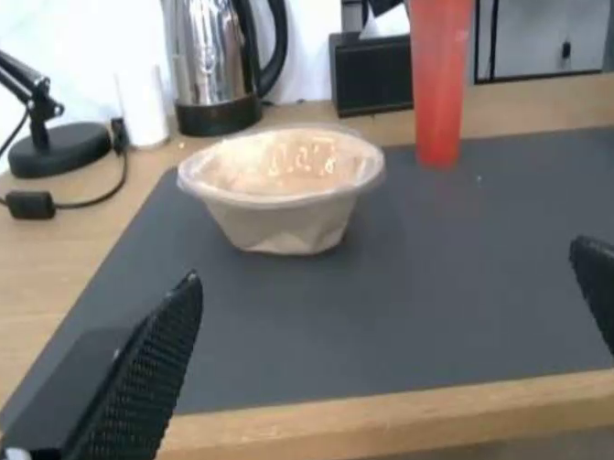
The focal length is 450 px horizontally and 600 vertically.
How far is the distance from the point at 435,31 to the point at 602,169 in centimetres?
24.9

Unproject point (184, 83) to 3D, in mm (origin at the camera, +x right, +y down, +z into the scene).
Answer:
(-203, -183, 769)

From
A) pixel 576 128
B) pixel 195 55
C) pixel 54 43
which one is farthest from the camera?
pixel 54 43

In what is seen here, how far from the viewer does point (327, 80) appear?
0.90 meters

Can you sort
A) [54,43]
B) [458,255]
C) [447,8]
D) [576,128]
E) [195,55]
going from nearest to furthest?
[458,255] < [447,8] < [576,128] < [195,55] < [54,43]

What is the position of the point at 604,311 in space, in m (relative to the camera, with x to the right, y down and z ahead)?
(0.073, 0.015, 0.104)

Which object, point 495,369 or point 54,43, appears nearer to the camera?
point 495,369

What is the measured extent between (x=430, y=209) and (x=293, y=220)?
0.18 m

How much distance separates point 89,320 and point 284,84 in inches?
22.93

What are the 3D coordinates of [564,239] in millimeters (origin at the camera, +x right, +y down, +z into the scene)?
(255, 7, 424)

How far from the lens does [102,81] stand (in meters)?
0.92

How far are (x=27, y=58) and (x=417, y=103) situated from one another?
77.3 centimetres

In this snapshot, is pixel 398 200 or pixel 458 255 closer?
pixel 458 255

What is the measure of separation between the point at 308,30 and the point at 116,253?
520 millimetres

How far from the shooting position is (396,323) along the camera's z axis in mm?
363

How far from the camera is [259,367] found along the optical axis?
344 millimetres

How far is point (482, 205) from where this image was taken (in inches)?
19.51

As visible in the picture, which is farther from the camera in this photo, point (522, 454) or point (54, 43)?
point (522, 454)

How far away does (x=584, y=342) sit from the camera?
12.53 inches

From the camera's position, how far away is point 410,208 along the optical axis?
0.51 metres

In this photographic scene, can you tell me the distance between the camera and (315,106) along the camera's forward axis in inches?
34.43

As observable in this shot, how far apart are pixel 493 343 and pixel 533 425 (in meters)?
0.06

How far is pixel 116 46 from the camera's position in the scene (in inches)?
35.36
